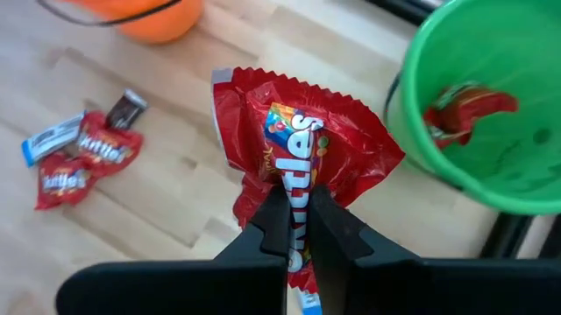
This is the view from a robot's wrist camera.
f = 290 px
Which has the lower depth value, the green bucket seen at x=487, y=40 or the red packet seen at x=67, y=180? The green bucket.
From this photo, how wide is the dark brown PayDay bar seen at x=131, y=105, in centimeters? 3.1 centimeters.
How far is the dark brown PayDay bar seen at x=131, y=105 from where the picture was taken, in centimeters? 33.4 centimeters.
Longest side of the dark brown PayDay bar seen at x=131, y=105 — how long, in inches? 1.8 inches.
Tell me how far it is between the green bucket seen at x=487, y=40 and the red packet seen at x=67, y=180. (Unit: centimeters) 44.2 centimeters.
